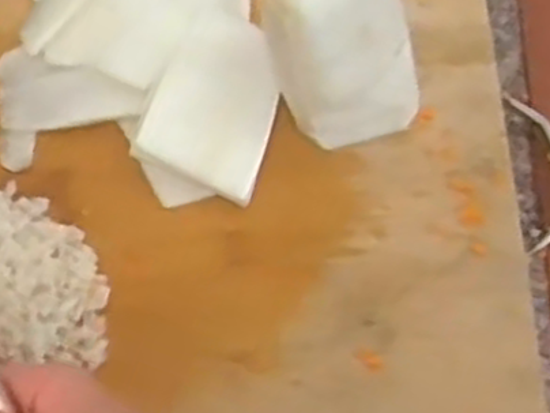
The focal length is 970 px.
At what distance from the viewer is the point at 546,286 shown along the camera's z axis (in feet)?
1.501

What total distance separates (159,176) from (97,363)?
0.095m

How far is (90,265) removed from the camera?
44.6 cm

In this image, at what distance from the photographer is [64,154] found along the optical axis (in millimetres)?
476

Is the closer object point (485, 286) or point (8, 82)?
point (485, 286)

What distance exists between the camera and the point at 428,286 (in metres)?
0.441

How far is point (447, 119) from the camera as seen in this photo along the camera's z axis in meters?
0.475

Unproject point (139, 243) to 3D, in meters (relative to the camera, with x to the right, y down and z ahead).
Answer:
(-0.064, 0.018, 0.459)

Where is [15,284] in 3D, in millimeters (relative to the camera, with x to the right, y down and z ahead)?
(-116, 35, 431)

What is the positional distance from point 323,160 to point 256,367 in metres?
0.106

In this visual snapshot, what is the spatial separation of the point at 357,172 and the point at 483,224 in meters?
0.064

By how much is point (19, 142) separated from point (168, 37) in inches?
3.52

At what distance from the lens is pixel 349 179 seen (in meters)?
0.465

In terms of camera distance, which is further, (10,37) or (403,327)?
(10,37)

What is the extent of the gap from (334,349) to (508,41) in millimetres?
193

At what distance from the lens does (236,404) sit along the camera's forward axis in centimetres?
42.7

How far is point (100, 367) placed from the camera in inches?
17.08

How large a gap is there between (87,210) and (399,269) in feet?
0.495

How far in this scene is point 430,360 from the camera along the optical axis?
0.430 m

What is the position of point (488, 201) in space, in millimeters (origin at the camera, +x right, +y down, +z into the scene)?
(100, -2, 455)
